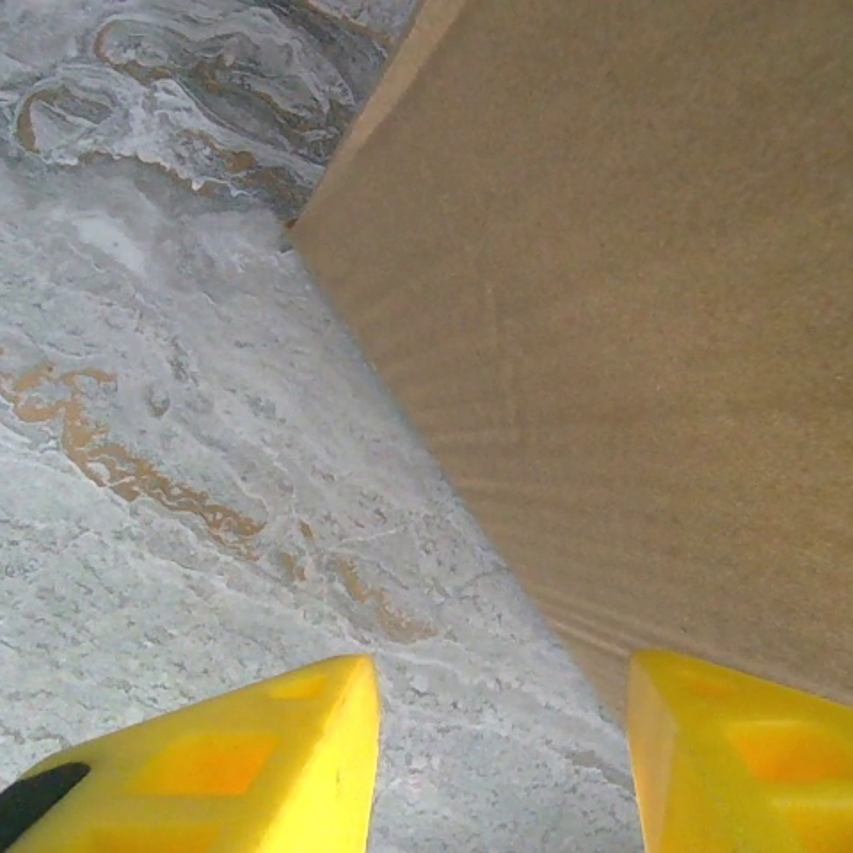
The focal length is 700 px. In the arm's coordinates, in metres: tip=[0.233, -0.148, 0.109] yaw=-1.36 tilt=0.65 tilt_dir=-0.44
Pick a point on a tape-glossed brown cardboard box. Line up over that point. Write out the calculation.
Tape-glossed brown cardboard box: pixel (690, 271)
Where the gripper would land: (344, 581)
Gap right in the image: about 0.014 m
Gap up in the image: about 0.052 m
Image right, in the arm's axes = (cos(yaw), sin(yaw)) = (cos(-1.36), sin(-1.36)) = (0.209, -0.978)
Image up, in the arm's axes = (-sin(yaw), cos(yaw)) = (0.978, 0.209)
Move = gap right * image right + gap up * image up = 0.014 * (0.209, -0.978) + 0.052 * (0.978, 0.209) = (0.054, -0.003) m
New position = tip + move = (0.233, -0.148) + (0.054, -0.003) = (0.287, -0.151) m
Distance to move = sqrt(0.054^2 + (-0.003)^2) = 0.054 m
Lined up before moving (within 0.02 m)? 0.054 >= 0.02, so no
